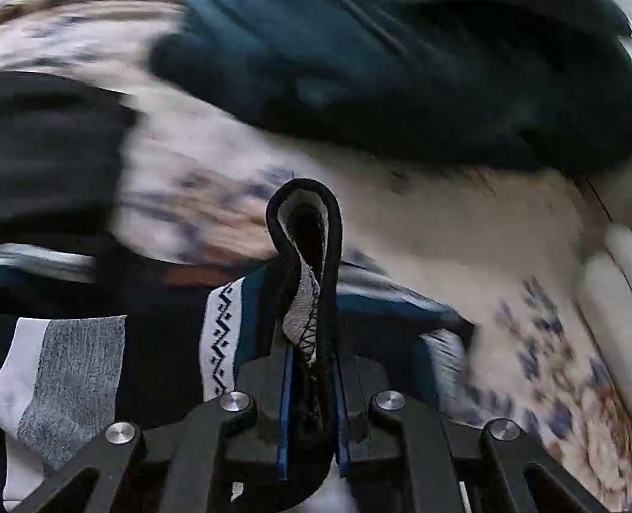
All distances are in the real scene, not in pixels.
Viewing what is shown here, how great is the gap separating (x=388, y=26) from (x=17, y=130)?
1.119 ft

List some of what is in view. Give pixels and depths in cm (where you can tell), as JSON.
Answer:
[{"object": "folded black garment", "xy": [13, 153], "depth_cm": 22.4}, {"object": "floral bedspread", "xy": [533, 342]}]

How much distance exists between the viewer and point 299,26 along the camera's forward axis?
314mm

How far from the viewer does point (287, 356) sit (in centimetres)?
10.2

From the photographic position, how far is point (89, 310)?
0.21 m

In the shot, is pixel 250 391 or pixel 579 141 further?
pixel 579 141

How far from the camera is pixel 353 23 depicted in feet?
0.96

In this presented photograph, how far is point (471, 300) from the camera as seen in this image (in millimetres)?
296

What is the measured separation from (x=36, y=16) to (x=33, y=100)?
11.25 inches

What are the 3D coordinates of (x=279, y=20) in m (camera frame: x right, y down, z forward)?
(-0.036, -0.239, 0.327)

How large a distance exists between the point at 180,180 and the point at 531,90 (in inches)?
13.44

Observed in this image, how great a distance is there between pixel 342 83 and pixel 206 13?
23.7cm

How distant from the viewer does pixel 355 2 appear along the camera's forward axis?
296 millimetres

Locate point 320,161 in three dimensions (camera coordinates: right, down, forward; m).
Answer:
(0.004, -0.085, 0.331)

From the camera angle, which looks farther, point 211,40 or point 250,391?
point 211,40

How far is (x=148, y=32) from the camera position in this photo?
377mm

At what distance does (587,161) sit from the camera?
0.42 meters

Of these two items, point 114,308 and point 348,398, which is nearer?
point 348,398
